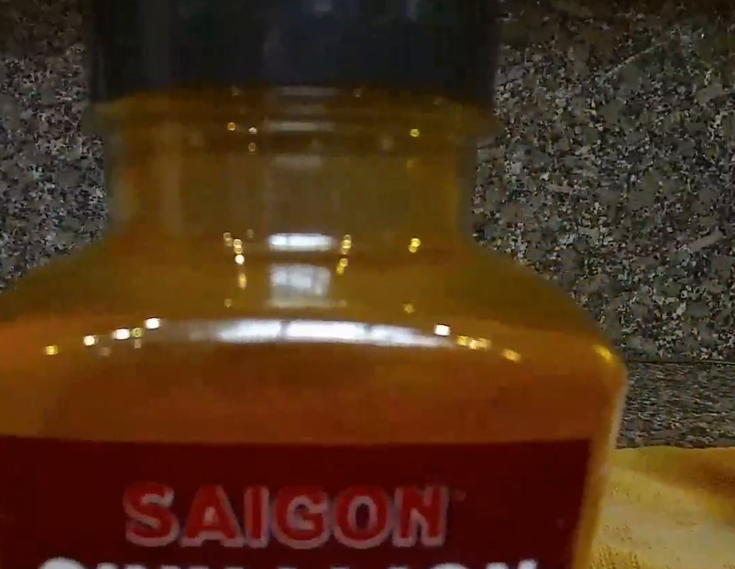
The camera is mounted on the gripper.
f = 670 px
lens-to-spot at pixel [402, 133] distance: 7.7 centimetres
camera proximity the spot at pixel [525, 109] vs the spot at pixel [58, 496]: the spot at pixel [58, 496]
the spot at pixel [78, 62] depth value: 51.2 centimetres
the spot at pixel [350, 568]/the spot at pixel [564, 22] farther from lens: the spot at pixel [564, 22]
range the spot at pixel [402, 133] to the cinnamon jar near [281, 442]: 3.7 centimetres
